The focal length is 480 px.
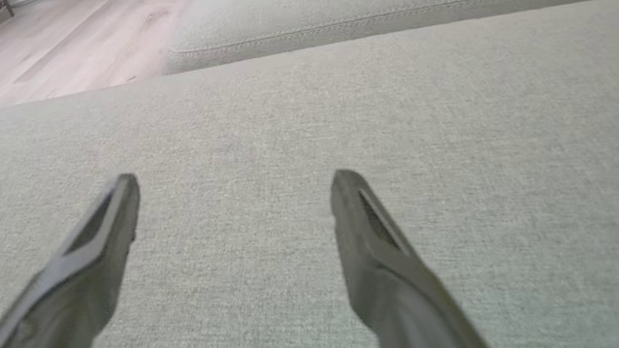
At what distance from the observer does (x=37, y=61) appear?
1.820 metres

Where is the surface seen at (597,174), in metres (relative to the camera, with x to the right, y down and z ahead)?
(0.125, 0.000, 0.232)

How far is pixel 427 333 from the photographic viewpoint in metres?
0.073

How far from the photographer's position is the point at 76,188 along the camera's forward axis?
0.283 m

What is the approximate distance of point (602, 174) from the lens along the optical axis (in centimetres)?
23.1

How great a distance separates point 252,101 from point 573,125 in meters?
0.190

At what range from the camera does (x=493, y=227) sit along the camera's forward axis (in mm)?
215

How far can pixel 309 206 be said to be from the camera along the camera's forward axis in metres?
0.238

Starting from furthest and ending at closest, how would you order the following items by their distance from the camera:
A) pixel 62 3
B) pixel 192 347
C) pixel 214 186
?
pixel 62 3, pixel 214 186, pixel 192 347

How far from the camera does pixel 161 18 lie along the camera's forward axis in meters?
1.947

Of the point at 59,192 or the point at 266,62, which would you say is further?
the point at 266,62

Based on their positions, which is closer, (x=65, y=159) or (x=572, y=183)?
(x=572, y=183)

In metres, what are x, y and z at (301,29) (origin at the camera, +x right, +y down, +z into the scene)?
(-0.011, -0.176, 0.582)

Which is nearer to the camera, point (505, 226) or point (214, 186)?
point (505, 226)

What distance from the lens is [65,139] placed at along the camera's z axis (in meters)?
0.349

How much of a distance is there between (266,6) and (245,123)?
36.0 centimetres

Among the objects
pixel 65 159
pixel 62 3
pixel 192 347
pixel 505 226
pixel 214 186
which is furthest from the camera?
pixel 62 3

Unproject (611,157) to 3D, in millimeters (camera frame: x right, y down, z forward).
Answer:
(135, -8, 239)

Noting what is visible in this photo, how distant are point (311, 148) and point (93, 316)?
8.11 inches

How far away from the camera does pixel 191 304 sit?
20.3cm

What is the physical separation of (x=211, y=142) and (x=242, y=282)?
0.117 metres

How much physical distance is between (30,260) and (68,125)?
0.544ft

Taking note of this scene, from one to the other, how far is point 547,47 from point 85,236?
33.4 cm
